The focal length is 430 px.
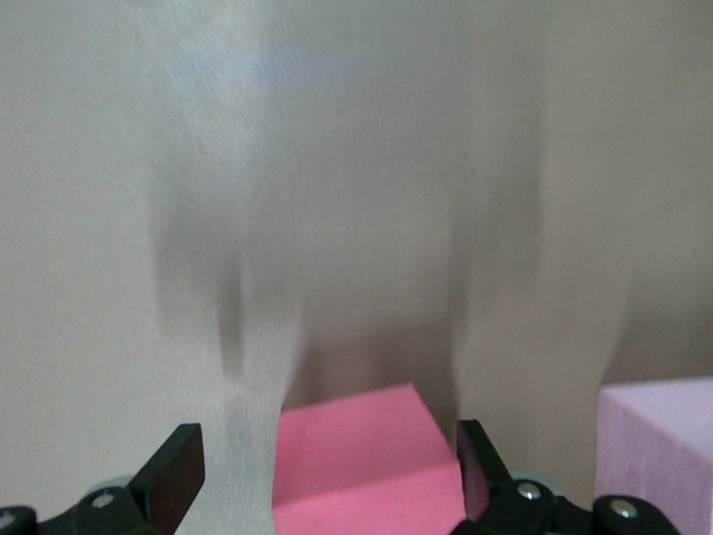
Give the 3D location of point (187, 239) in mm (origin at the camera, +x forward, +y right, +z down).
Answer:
(171, -68, -12)

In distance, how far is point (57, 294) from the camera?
0.17 m

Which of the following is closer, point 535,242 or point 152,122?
point 152,122

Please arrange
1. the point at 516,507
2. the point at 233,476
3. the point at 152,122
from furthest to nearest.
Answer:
the point at 233,476
the point at 152,122
the point at 516,507

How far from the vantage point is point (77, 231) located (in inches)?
6.54

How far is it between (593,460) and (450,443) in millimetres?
74

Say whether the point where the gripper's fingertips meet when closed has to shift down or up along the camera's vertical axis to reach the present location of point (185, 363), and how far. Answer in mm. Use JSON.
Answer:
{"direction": "up", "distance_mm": 21}

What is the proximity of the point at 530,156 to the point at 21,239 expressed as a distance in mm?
206

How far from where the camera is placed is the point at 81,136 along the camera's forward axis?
0.529 ft

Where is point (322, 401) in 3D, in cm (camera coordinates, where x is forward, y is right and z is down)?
(18.6, -1.6, 5.7)

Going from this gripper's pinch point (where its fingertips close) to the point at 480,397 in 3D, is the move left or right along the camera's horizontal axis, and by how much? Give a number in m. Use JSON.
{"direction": "right", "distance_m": 0.066}

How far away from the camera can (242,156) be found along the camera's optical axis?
0.554 feet

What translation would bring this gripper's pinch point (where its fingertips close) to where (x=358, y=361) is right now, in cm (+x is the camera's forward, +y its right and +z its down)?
(2.3, 1.0, -2.0)

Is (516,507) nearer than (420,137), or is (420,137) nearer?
(516,507)

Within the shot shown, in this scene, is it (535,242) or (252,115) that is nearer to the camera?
(252,115)

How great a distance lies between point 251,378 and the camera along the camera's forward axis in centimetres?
18.2

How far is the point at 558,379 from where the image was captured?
19.8cm

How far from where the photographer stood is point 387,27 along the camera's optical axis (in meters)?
0.17

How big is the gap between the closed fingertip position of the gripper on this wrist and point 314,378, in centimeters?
2.6

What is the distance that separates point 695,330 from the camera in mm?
202

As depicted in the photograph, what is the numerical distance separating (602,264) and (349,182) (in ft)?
0.39

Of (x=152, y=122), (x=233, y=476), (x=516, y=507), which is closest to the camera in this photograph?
(x=516, y=507)

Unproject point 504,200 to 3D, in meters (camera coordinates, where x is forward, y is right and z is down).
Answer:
(0.183, 0.062, -0.029)

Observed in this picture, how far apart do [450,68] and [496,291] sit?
9.5 cm

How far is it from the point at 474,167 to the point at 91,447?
0.20 meters

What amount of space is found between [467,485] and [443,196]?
10.8 cm

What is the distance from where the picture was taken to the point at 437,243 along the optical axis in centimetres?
18.3
